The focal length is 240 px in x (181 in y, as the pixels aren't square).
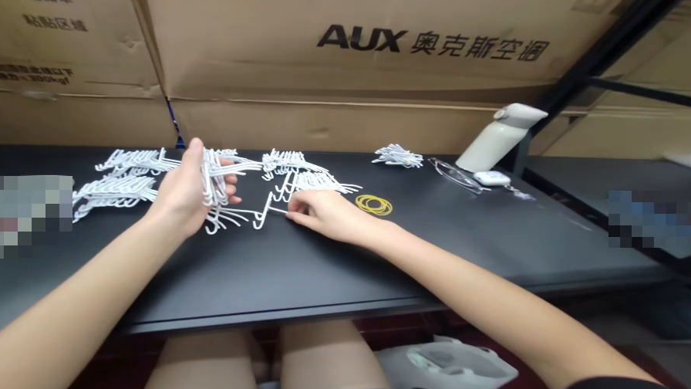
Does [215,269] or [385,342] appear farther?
[385,342]

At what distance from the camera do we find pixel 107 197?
27.7 centimetres

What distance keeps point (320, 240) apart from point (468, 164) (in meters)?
0.429

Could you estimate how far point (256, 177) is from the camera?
1.319 ft

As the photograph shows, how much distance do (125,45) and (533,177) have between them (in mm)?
840

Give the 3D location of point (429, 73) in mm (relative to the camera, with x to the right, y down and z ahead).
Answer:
(139, -275, 439)

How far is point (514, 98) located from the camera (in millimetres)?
533

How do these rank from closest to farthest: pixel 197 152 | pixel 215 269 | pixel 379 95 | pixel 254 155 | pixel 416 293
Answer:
pixel 197 152 → pixel 215 269 → pixel 416 293 → pixel 379 95 → pixel 254 155

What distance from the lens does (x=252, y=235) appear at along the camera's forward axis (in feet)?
0.980

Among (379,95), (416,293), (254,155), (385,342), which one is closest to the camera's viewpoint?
(416,293)

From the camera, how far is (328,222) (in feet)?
0.896

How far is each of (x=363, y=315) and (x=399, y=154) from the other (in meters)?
0.449

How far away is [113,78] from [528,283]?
68.7 cm

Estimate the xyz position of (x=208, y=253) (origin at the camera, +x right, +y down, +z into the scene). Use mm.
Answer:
(-166, 96, 273)

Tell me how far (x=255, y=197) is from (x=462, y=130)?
481 millimetres

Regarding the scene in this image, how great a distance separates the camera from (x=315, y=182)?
1.243 feet

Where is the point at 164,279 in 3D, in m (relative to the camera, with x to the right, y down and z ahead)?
(-0.204, 0.127, 0.245)

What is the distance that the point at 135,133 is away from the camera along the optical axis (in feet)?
1.269

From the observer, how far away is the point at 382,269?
12.13 inches

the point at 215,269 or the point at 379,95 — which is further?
the point at 379,95

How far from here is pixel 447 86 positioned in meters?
0.471

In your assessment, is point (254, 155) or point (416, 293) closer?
point (416, 293)

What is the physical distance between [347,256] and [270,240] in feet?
0.331
